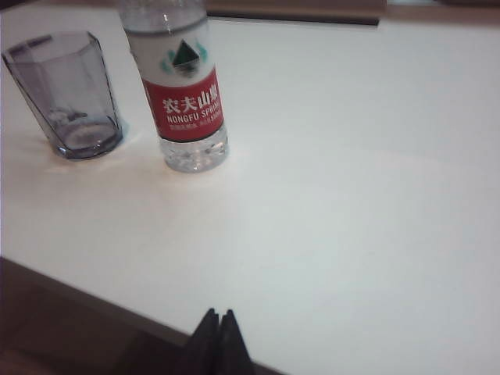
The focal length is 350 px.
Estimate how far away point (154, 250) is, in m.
0.260
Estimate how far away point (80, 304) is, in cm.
24.5
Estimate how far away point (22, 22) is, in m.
0.773
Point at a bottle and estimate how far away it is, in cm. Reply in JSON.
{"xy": [166, 30], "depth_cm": 24.2}
